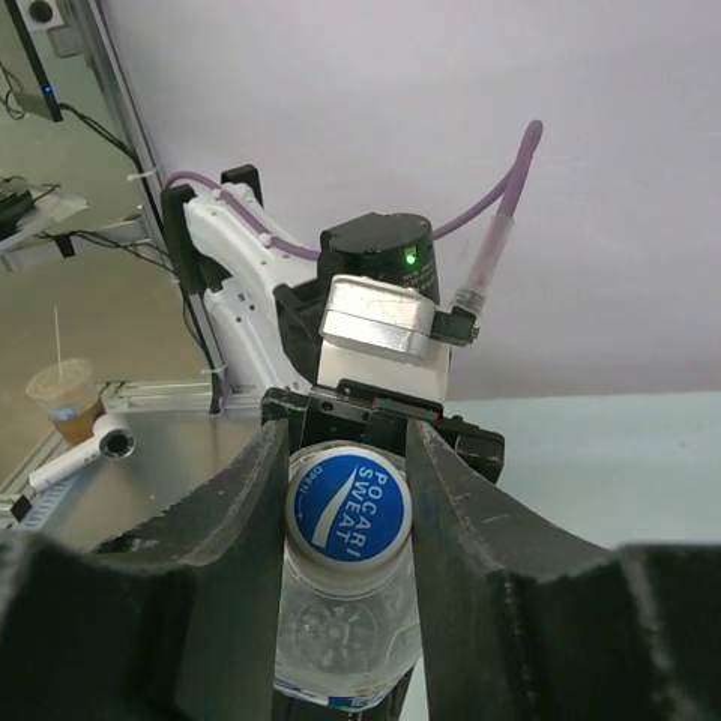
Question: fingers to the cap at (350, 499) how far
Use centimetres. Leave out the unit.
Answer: 2.0

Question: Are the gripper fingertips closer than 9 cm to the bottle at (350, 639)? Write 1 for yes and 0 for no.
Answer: 1

